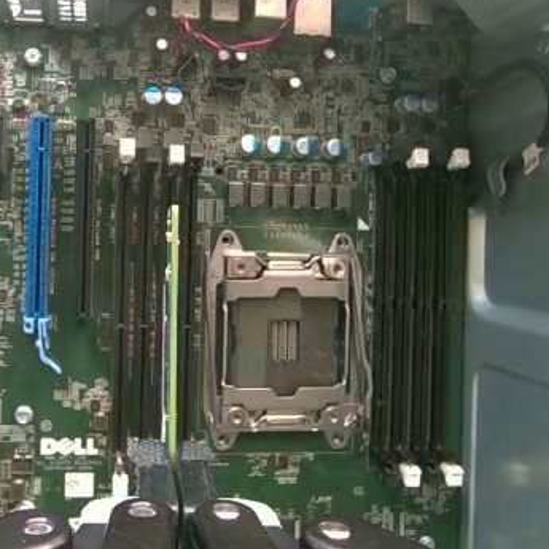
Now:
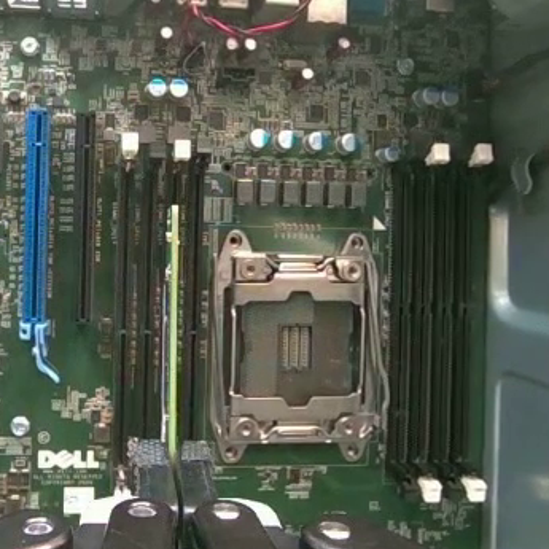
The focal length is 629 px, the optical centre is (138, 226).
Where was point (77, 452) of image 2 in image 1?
[77, 440]
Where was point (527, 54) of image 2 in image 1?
[501, 65]
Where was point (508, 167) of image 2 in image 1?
[484, 171]
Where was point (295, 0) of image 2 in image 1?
[282, 14]
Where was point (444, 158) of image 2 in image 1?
[424, 162]
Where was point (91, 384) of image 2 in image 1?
[91, 375]
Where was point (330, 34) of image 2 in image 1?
[316, 45]
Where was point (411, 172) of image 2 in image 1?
[393, 175]
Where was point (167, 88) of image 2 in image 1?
[163, 96]
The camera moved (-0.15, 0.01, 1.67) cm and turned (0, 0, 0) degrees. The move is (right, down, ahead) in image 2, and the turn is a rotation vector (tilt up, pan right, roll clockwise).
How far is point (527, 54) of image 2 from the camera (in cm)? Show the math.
Match in image 1: (501, 65)
Lens distortion: small
With the camera's turn undone = (501, 65) rotated by (0, 0, 0) degrees = (501, 65)
Shift in x = 501 - 527 = -26 px
Pixels from centre = 501 - 138 = 363 px
Depth = (focal length · move right - pixels from centre · move ahead) / shift = (629 · (-0.15) - 363 · 1.67) / (-26) = (-94.35 - 606.21) / (-26) = -700.56 / (-26) = 26.9 cm
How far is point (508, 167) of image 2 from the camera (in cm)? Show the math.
Match in image 1: (484, 171)
Lens distortion: small
With the camera's turn undone = (484, 171) rotated by (0, 0, 0) degrees = (484, 171)
Shift in x = 484 - 508 = -24 px
Pixels from centre = 484 - 138 = 346 px
Depth = (focal length · move right - pixels from centre · move ahead) / shift = (629 · (-0.15) - 346 · 1.67) / (-24) = (-94.35 - 577.82) / (-24) = -672.17 / (-24) = 28.0 cm
